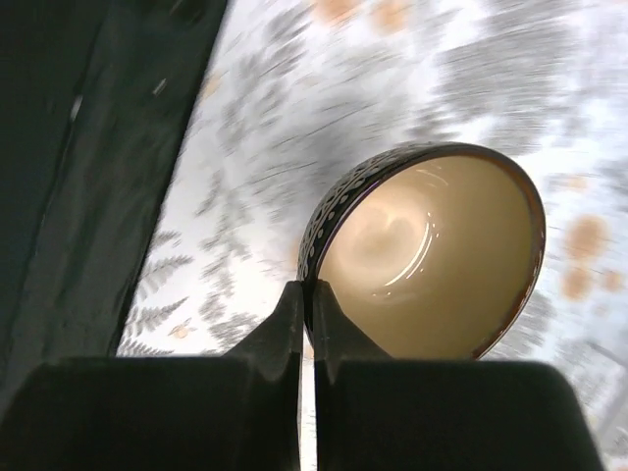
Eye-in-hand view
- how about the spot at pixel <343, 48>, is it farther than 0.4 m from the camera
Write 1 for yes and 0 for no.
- 0
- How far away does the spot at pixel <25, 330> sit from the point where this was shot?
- 0.265 m
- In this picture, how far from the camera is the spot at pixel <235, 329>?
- 0.295 m
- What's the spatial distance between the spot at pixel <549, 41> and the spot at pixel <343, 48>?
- 0.165 m
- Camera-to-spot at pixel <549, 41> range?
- 0.296 m
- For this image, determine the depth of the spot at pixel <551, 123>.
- 0.310 m
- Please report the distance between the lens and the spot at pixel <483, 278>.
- 0.181 m
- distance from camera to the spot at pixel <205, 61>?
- 0.253 m
